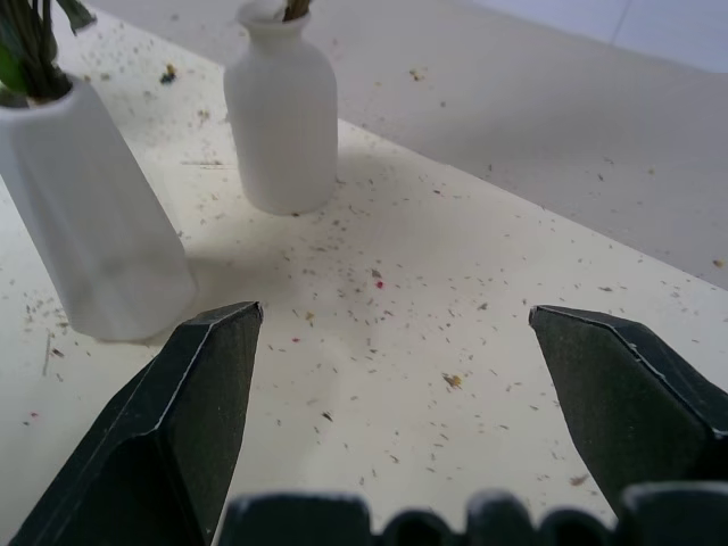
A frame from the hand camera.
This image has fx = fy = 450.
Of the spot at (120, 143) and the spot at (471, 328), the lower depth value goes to the spot at (120, 143).
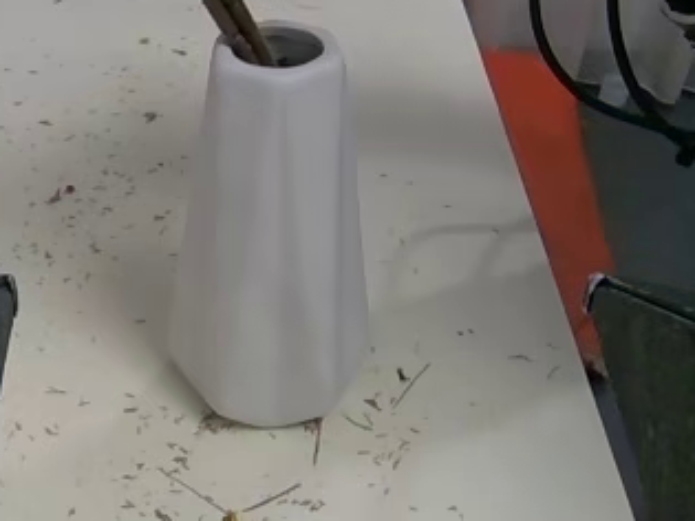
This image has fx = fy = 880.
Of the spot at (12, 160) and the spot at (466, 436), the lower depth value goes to the spot at (466, 436).
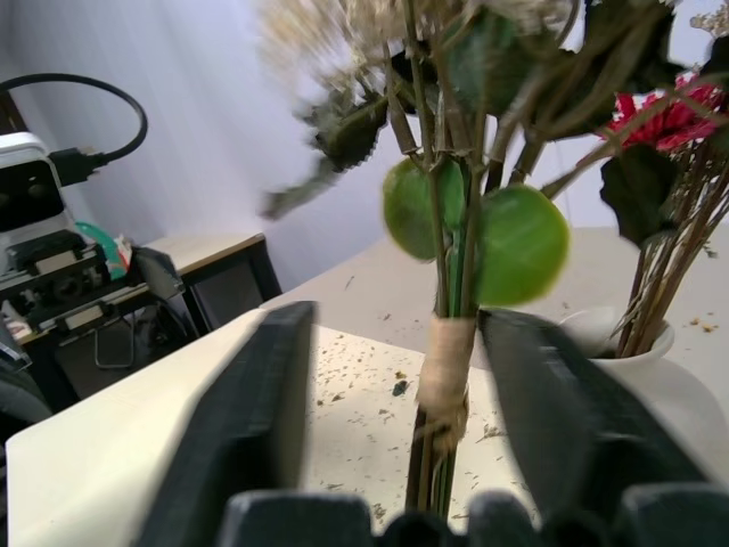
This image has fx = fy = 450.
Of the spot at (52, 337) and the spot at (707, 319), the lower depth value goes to the spot at (52, 337).
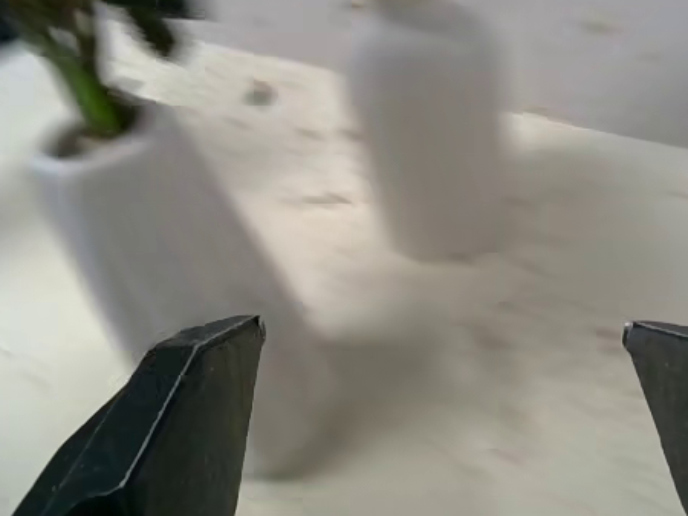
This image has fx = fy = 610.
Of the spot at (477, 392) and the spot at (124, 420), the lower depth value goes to the spot at (124, 420).
